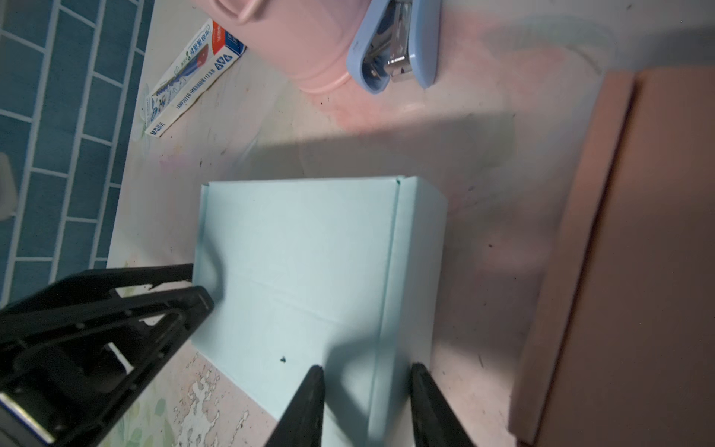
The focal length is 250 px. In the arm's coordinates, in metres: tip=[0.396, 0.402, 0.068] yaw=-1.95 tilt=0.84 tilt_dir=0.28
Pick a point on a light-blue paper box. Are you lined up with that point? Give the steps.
Light-blue paper box: pixel (318, 256)
Where the gripper would land, going straight down: (361, 378)
Offset right in the image ≈ -0.017 m
Offset up in the image ≈ 0.043 m
Image right, in the arm's axes = (cos(yaw), sin(yaw)) = (cos(-1.95), sin(-1.95)) = (-0.370, -0.929)
Image up, in the arm's axes = (-sin(yaw), cos(yaw)) = (0.929, -0.370)
Move = offset right × image right + offset up × image up = -0.017 × (-0.370, -0.929) + 0.043 × (0.929, -0.370) = (0.046, 0.000) m
Goal = tip + move = (0.396, 0.402) + (0.046, 0.000) = (0.442, 0.402) m
Length of the move = √(0.046² + 0.000²) = 0.046 m
Lined up (within 0.02 m)? 0.046 ≥ 0.02, so no
